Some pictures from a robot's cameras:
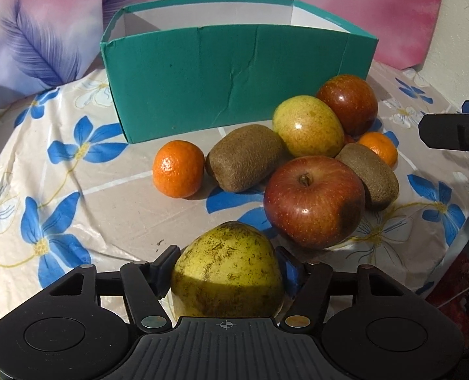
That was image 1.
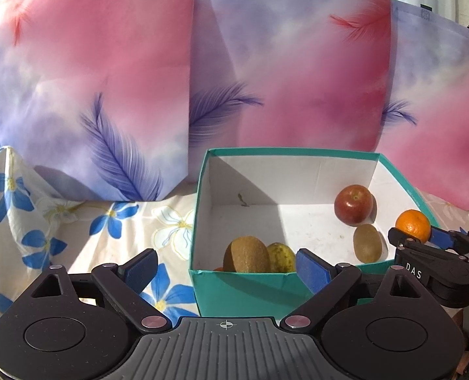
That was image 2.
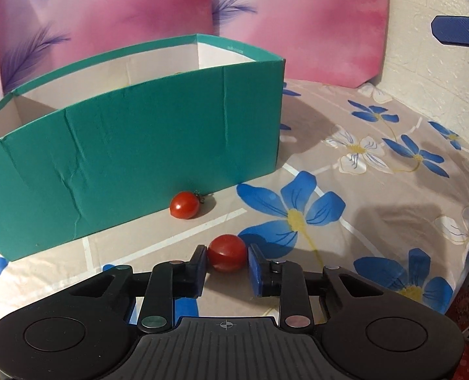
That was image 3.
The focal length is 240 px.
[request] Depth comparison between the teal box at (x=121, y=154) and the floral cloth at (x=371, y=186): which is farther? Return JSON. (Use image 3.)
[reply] {"estimate": "floral cloth"}
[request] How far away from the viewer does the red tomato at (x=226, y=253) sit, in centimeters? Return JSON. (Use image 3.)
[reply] {"estimate_cm": 13.5}
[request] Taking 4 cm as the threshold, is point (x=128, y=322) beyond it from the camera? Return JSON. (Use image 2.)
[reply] {"estimate": true}
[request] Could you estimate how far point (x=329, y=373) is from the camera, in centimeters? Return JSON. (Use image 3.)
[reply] {"estimate_cm": 4.0}
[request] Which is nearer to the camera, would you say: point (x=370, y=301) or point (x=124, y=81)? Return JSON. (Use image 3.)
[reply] {"estimate": "point (x=370, y=301)"}
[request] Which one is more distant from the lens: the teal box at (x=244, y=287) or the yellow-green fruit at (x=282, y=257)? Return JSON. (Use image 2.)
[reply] {"estimate": "yellow-green fruit"}
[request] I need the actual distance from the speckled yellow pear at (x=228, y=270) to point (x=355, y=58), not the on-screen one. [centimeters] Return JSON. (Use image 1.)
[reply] {"estimate_cm": 25.9}
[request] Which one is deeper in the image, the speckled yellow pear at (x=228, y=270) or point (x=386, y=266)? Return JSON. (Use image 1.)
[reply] {"estimate": "point (x=386, y=266)"}
